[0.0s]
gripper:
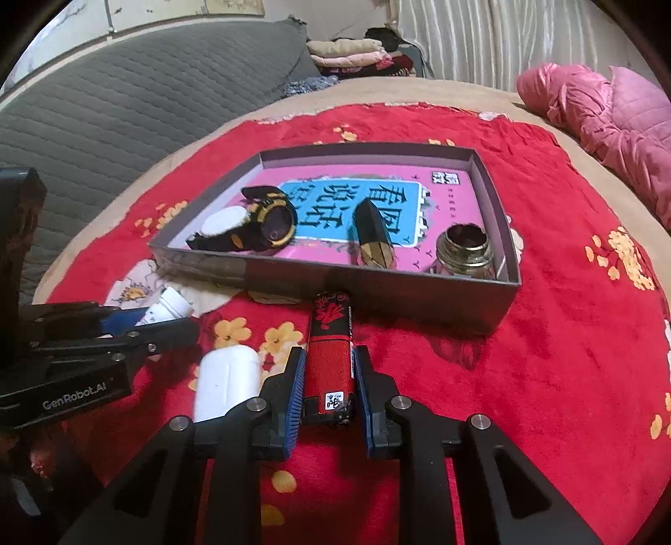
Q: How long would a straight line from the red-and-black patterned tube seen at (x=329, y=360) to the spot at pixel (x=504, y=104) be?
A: 110.8 cm
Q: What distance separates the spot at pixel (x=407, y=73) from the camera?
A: 134.9 cm
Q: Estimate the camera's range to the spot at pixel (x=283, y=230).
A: 20.0 cm
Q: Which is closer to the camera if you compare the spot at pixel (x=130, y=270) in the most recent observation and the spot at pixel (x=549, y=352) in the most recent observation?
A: The spot at pixel (x=549, y=352) in the most recent observation
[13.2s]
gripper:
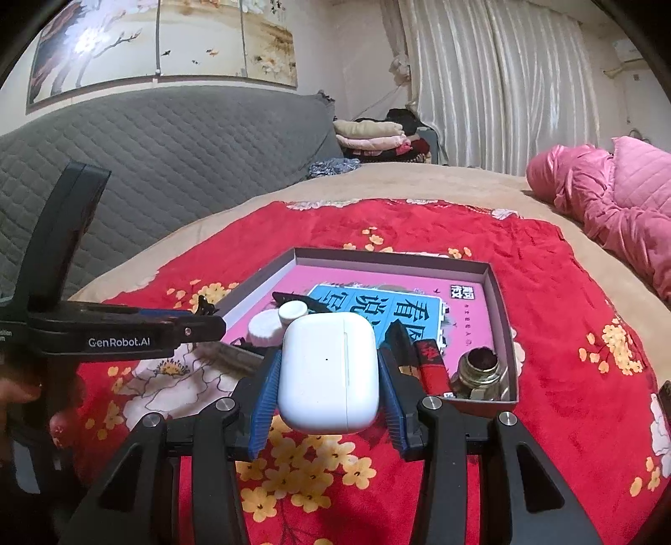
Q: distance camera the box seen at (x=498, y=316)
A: 22.9 cm
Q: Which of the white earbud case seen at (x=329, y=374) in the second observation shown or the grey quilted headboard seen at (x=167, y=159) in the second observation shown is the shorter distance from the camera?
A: The white earbud case
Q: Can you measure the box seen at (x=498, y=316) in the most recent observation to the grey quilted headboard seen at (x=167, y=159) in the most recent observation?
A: 95.4 cm
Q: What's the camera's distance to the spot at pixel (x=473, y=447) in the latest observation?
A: 6.0 cm
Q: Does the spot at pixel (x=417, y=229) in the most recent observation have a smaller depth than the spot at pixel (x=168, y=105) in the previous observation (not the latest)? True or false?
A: True
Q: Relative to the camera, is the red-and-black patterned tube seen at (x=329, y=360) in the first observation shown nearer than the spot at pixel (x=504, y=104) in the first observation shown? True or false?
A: True
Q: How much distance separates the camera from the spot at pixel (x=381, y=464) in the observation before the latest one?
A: 10.0 cm
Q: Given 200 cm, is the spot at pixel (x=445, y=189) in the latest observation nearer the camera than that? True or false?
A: True
